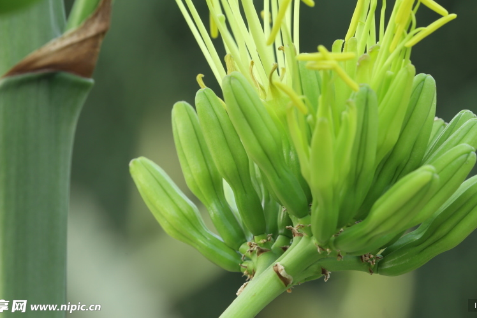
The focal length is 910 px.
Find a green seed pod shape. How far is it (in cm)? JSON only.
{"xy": [229, 157], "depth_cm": 34.2}
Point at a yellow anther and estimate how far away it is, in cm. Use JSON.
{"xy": [429, 29], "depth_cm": 32.1}
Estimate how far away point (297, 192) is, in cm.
32.6
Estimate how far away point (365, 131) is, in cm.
30.5
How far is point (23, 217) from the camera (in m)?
0.264
